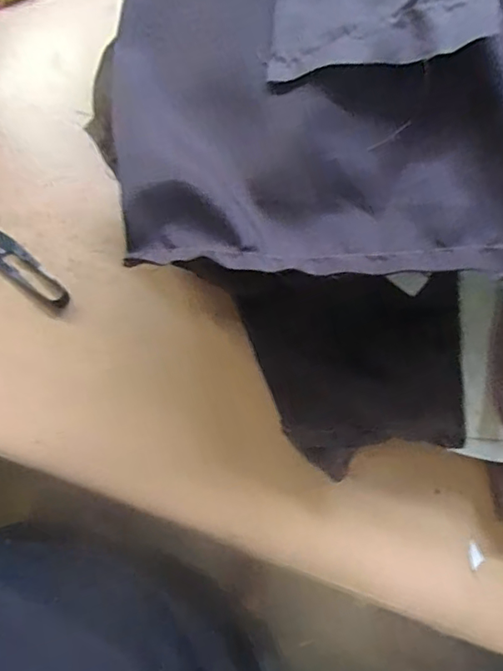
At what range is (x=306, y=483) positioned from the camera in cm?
39.1

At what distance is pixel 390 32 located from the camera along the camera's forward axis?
297 millimetres

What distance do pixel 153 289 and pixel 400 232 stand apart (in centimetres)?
21.2

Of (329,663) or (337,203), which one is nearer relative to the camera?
(337,203)

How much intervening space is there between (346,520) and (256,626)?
195 mm

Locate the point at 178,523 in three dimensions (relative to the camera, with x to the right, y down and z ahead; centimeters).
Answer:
(-4.9, 13.9, 40.1)

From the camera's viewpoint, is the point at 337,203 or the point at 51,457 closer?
the point at 337,203

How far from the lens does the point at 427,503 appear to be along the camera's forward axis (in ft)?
1.213

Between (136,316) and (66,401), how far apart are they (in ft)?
0.269

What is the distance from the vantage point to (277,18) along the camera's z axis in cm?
33.7

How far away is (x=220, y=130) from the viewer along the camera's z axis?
33.9cm

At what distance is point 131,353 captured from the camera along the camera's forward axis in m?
0.431

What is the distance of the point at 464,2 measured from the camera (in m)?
0.280

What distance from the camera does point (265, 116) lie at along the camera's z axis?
331 mm

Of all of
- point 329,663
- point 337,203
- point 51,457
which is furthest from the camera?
point 329,663

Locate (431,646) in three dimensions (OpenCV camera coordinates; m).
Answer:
(0.344, 0.583, 0.947)

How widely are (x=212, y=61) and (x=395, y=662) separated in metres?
1.045

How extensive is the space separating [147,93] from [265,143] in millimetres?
86

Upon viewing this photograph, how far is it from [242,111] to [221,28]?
64 millimetres

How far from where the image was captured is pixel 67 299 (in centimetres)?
45.1

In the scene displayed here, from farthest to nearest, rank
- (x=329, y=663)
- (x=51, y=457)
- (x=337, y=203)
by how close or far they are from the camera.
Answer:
1. (x=329, y=663)
2. (x=51, y=457)
3. (x=337, y=203)

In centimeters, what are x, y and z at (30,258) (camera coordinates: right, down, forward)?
(-17.1, -6.1, 45.9)
